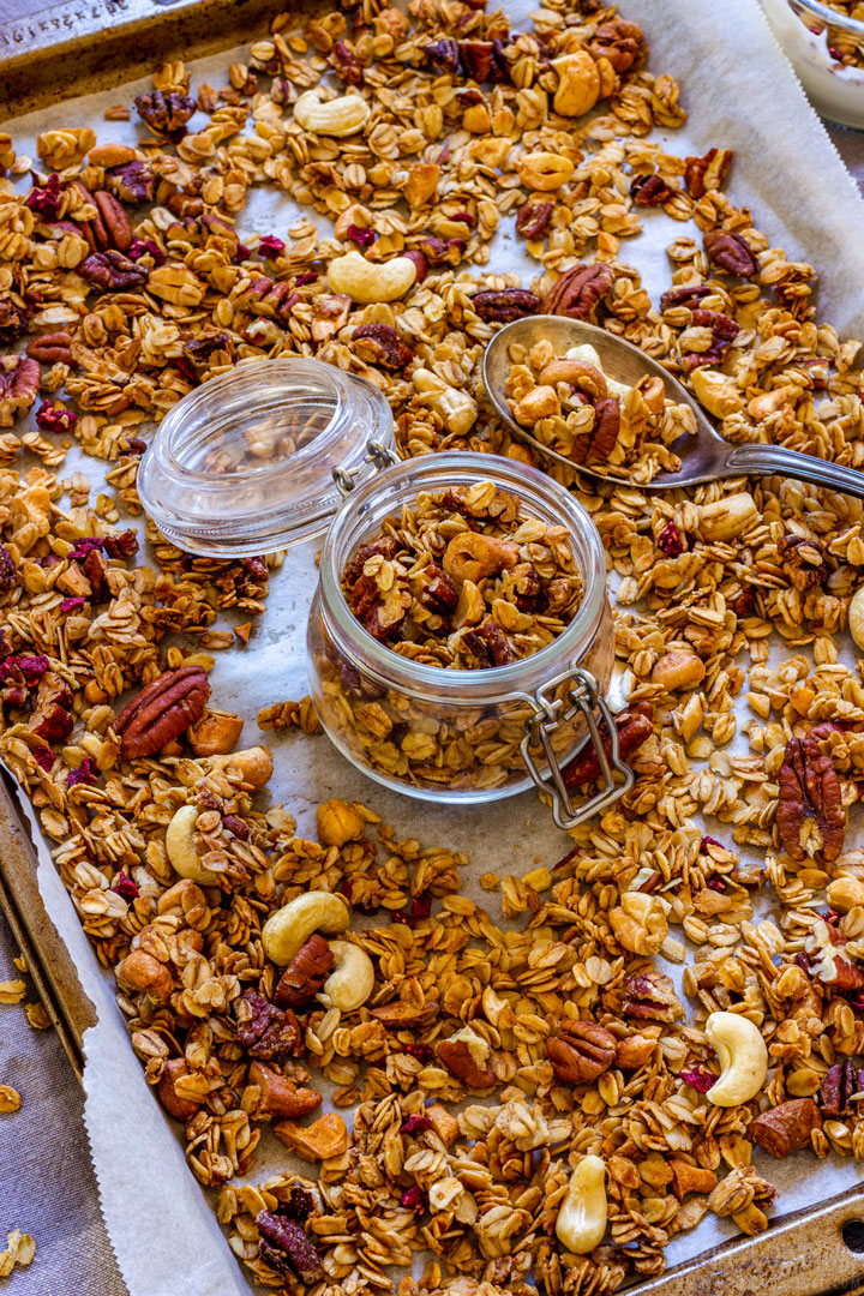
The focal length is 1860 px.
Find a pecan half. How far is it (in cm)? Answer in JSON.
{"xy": [810, 804], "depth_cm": 48.2}
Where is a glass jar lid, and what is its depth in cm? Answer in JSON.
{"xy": [262, 455], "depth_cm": 51.9}
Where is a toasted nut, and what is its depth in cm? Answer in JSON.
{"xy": [583, 1209], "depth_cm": 43.0}
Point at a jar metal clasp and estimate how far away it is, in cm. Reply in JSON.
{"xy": [565, 715], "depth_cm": 46.4}
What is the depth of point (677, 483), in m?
0.534
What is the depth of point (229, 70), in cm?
61.8
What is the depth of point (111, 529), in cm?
53.0
